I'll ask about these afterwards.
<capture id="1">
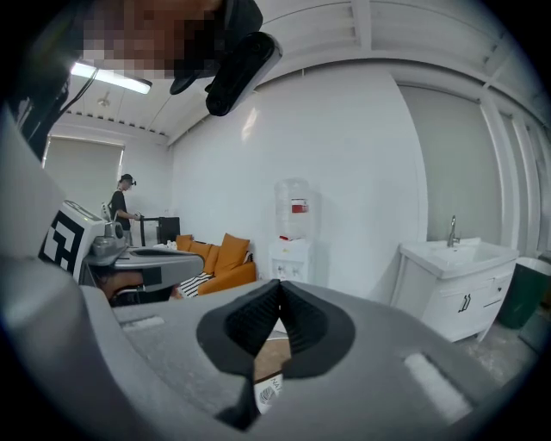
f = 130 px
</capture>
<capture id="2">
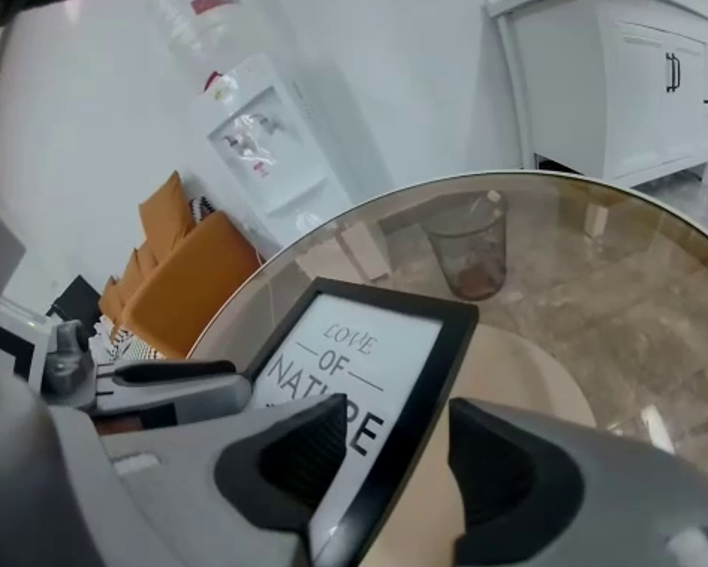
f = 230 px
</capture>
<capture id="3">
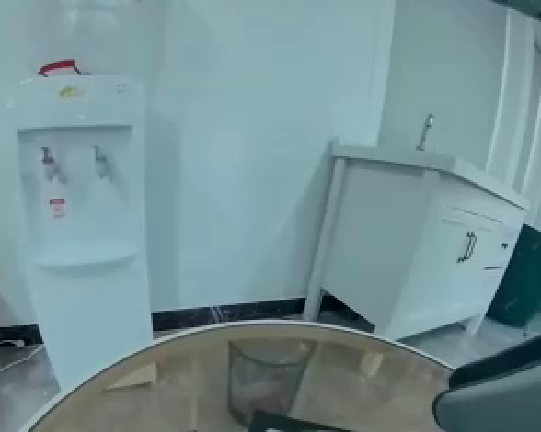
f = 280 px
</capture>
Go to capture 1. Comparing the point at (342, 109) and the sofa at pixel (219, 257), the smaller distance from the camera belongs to the point at (342, 109).
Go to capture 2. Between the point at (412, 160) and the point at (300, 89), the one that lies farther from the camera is the point at (412, 160).
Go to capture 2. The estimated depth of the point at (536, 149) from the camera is 0.67 meters.
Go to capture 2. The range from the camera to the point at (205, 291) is 0.87 meters.
